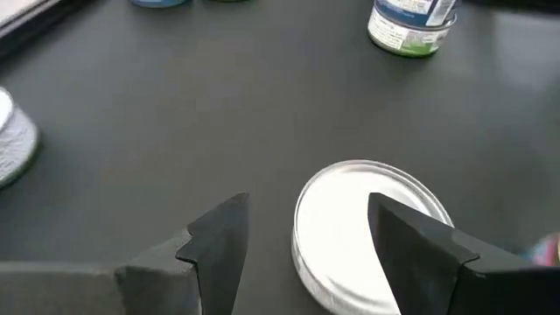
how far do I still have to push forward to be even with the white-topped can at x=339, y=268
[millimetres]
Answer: ~9 mm.
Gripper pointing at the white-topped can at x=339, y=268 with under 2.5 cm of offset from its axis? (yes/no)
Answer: No.
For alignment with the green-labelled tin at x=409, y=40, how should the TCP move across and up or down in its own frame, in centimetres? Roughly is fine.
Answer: Right 12 cm and up 7 cm.
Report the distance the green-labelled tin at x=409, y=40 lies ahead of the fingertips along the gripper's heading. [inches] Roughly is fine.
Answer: ~9 in.
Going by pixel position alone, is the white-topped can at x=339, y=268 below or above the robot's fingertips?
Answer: Below.
